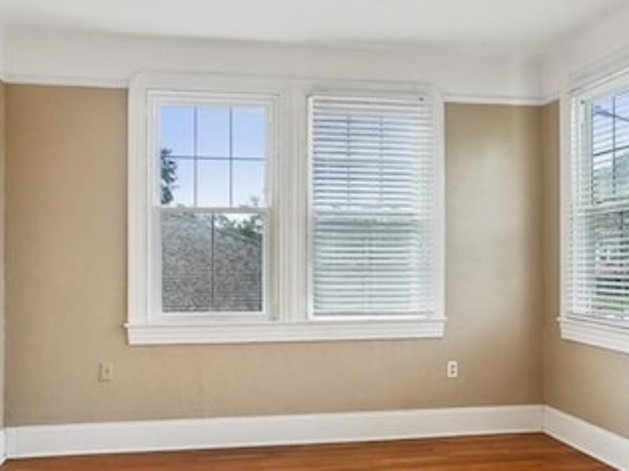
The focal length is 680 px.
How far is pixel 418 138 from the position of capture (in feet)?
15.1

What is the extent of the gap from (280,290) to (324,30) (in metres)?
1.65

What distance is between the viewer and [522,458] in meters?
4.05

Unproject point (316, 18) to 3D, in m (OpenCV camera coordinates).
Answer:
(0.01, -1.25, 3.95)

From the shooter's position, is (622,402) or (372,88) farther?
(372,88)

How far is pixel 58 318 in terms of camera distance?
4.18 metres

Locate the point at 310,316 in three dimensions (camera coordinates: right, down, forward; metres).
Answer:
(-0.02, 0.53, 4.44)

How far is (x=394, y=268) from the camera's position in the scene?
4558 millimetres

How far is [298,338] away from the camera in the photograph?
4.41 m

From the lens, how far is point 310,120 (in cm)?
445

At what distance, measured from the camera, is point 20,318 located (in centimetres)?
415

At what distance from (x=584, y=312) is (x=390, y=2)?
222 centimetres

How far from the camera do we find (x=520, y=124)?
4.74 meters

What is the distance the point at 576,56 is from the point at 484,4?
0.92 m

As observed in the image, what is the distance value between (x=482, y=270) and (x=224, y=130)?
198cm

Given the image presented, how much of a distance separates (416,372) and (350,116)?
5.80 ft

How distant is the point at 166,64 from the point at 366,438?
273 cm

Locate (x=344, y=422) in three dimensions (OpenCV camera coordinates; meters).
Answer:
(0.20, 1.23, 4.45)

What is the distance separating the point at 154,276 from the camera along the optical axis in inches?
169

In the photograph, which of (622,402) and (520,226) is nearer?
(622,402)

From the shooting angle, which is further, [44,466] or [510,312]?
[510,312]
